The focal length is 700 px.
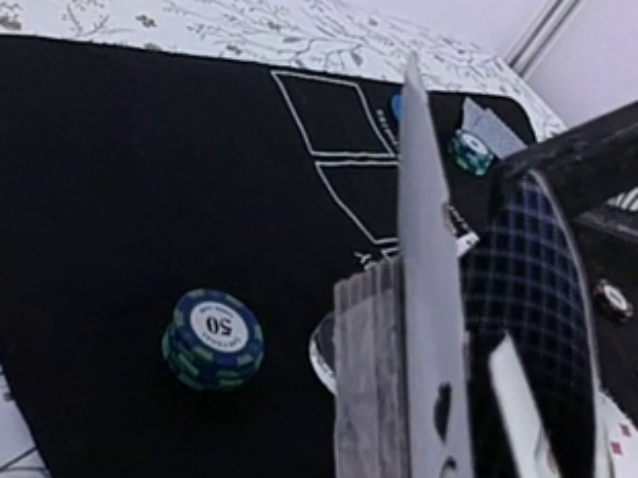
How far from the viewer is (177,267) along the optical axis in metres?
0.326

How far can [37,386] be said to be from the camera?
9.57 inches

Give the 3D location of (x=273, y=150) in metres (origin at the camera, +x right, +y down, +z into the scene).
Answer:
(-0.028, -0.055, 0.434)

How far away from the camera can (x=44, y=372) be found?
0.249m

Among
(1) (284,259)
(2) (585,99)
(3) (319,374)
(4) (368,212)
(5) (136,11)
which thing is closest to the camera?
(3) (319,374)

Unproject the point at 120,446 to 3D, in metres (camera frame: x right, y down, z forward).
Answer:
(-0.074, 0.076, 0.244)

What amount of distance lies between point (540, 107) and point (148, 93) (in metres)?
0.623

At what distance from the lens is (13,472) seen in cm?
21.6

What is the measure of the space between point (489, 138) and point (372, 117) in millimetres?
154

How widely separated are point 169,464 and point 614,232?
191mm

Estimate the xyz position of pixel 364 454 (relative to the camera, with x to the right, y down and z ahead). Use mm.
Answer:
(5, 27, 84)

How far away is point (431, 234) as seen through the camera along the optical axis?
84mm

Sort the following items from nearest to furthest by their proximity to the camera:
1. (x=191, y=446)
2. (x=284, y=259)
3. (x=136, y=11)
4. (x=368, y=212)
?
(x=191, y=446), (x=284, y=259), (x=368, y=212), (x=136, y=11)

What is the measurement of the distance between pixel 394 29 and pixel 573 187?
0.719 metres

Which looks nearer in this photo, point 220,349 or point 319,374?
point 220,349

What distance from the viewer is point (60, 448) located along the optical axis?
0.231 m

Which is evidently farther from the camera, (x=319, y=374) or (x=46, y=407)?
(x=319, y=374)

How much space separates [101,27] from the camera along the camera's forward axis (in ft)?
1.495

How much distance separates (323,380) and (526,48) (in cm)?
79.8

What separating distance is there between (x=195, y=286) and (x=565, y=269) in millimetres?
251

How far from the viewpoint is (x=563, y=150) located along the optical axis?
105mm

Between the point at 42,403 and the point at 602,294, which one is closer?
the point at 42,403

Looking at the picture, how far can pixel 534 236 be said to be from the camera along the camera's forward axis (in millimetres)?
95
